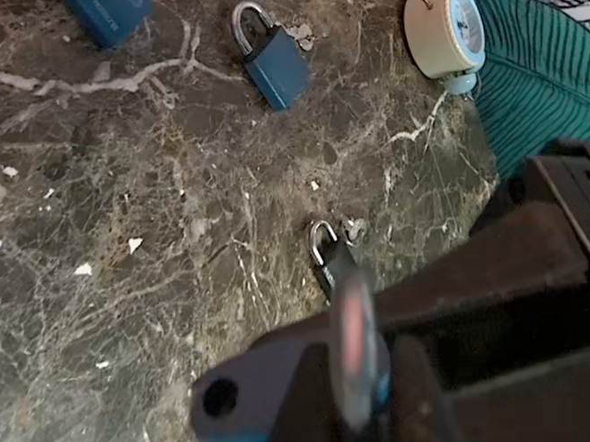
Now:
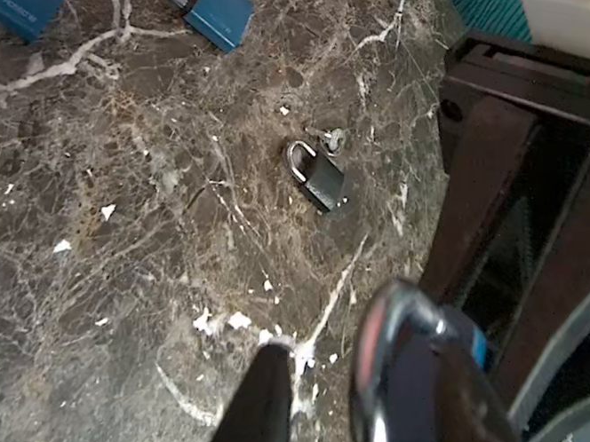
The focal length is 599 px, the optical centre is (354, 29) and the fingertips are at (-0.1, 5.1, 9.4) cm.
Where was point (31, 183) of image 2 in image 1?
[70, 193]
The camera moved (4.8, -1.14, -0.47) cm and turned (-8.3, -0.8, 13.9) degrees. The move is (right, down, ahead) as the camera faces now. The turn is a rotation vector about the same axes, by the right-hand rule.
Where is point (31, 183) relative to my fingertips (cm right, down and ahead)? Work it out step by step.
Match in image 1: (70, 193)
Lens distortion: small
Without the rotation = (70, 193) rotated by (8.3, 0.8, -13.9) degrees = (125, 162)
Disparity in x = 125 - 31 = 94 px
Pixels from centre = 125 - 354 = -229 px
Depth = (focal length · move right - pixels from centre · move ahead) / disparity = (599 · 4.8 - (-229) · (-0.47)) / 94 = (2875.2 - 107.63) / 94 = 2767.57 / 94 = 29.4 cm
Right of the camera ≈ -15.8 cm
Down from the camera ≈ 7.1 cm
From the fingertips = (right, down, depth) - fingertips = (-15.8, 7.1, 29.4) - (-0.1, 5.1, 9.4) = (-15.7, 2.0, 20.0) cm
Between the fingers? no
